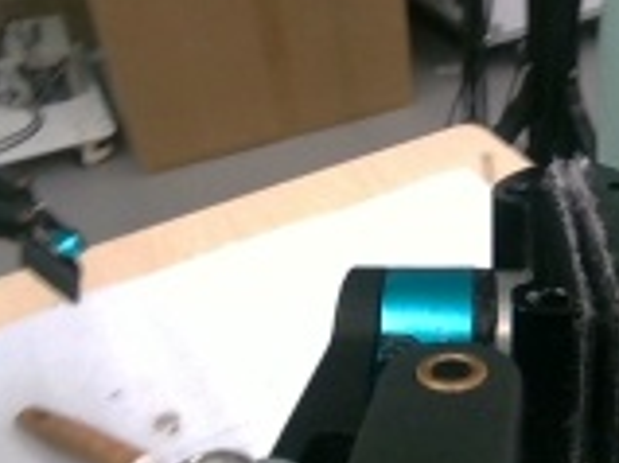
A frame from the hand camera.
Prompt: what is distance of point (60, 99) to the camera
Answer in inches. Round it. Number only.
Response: 95

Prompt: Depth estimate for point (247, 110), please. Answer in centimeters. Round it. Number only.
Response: 218

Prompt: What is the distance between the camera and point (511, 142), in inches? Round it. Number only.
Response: 66

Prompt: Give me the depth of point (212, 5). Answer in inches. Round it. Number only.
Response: 79

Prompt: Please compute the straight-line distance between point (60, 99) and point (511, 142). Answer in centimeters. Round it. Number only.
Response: 130

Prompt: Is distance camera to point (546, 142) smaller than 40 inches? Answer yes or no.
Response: no

